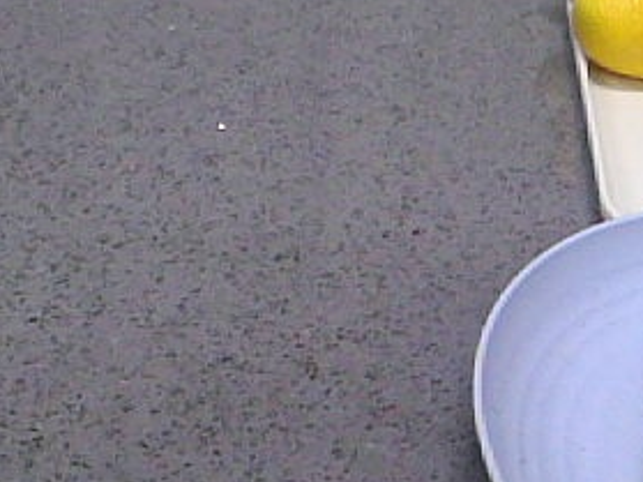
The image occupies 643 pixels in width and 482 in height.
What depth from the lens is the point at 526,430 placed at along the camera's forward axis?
0.34 meters

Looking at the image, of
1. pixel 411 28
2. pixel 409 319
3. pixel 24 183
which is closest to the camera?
pixel 409 319

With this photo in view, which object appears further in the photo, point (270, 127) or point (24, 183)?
point (270, 127)

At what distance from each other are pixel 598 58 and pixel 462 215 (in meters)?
0.14

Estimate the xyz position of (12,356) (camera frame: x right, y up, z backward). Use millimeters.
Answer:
(-99, -37, -378)

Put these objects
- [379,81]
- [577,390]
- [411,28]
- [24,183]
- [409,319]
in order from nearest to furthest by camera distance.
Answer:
[577,390] → [409,319] → [24,183] → [379,81] → [411,28]

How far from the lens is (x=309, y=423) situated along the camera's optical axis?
1.170ft

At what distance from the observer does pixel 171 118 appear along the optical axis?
509 mm

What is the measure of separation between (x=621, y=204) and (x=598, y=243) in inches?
3.18

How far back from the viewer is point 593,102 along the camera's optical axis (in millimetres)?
510

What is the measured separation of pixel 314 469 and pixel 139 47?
29.0cm

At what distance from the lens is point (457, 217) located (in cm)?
45.3

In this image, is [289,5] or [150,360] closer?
[150,360]

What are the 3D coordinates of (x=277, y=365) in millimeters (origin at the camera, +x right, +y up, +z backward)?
(-14, -41, -378)

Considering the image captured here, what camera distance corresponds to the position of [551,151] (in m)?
0.50

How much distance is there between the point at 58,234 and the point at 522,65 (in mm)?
255

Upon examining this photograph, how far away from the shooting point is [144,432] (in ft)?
1.15

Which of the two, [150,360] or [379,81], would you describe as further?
[379,81]

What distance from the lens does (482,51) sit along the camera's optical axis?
1.893 feet

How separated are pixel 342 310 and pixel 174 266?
6.5 cm

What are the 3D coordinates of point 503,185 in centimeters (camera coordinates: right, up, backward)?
(7.7, 2.3, -47.3)

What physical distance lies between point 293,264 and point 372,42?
197 millimetres

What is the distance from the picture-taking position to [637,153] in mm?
499
